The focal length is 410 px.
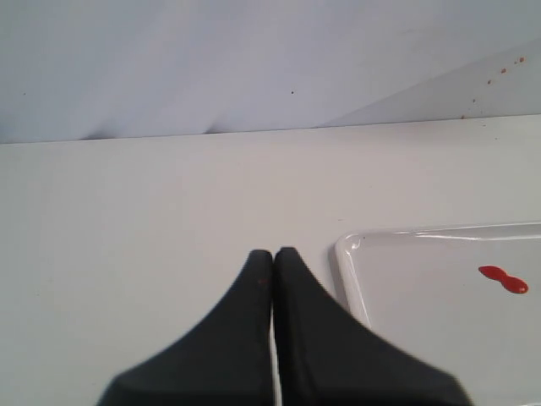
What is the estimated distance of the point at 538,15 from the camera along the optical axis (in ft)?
1.925

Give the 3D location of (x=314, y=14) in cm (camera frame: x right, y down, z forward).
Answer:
(6.4, -23.6, 58.2)

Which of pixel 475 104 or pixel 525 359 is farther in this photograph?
pixel 475 104

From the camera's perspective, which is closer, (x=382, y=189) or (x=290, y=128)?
(x=382, y=189)

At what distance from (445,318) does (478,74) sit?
445 mm

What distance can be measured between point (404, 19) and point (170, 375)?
620mm

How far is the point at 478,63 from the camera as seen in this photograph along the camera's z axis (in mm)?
628

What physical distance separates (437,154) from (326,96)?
0.189 m

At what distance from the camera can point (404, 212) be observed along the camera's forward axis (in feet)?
1.520

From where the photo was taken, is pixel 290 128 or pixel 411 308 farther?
pixel 290 128

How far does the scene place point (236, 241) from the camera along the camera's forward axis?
0.443m

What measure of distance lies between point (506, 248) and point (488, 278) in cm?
5.2

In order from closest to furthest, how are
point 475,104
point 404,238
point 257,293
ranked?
point 257,293 → point 404,238 → point 475,104

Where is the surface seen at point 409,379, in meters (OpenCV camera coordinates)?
(0.020, 0.028, 0.061)

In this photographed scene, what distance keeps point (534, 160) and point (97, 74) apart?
2.027 feet

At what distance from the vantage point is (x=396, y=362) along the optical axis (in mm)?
66

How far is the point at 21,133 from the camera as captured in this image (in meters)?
0.689

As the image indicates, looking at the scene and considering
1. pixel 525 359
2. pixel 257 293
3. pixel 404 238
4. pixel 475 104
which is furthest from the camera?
pixel 475 104

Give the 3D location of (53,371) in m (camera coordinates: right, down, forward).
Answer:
(-0.167, 0.145, 0.325)

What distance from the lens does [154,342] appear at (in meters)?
0.341

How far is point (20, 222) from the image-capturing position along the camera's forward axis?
0.506 metres

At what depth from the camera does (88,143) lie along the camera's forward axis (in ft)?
2.281

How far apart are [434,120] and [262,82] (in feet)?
0.948
